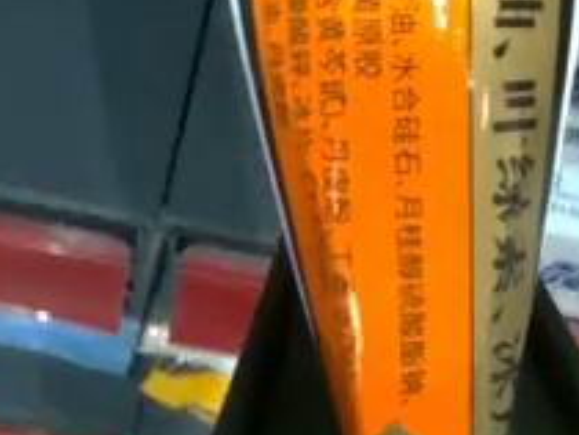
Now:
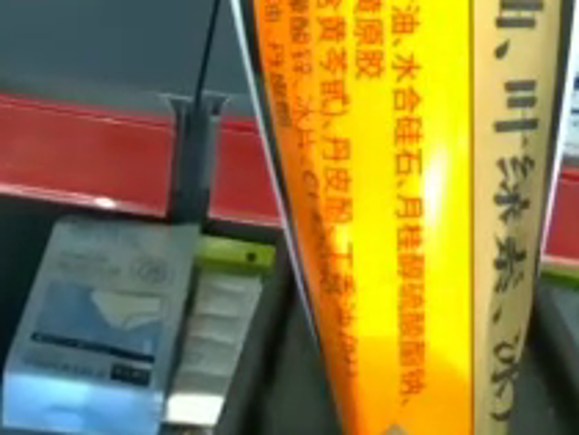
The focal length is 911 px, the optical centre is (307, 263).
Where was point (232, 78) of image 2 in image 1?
[204, 204]
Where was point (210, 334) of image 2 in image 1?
hidden
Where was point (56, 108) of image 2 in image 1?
out of view
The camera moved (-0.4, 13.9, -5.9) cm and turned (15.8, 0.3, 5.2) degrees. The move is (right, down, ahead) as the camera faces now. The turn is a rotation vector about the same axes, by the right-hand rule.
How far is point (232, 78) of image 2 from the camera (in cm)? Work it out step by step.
In image 1: (204, 204)
Lens distortion: small
Corrected for the turn = (204, 204) rotated by (-15.8, -0.3, -5.2) degrees = (203, 468)
Disparity in y = 468 − 78 = 390 px
Pixels from centre = 468 − 263 = 205 px
Depth = (focal length × move down − pixels from centre × move ahead) ÷ disparity = (911 × 13.9 − 205 × (-5.9)) ÷ 390 = (12662.9 − (-1209.5)) ÷ 390 = 13872.4 ÷ 390 = 35.6 cm
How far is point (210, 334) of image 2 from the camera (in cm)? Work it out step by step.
In image 1: hidden, so can't triangulate
Depth by eye ≈ 73.9 cm
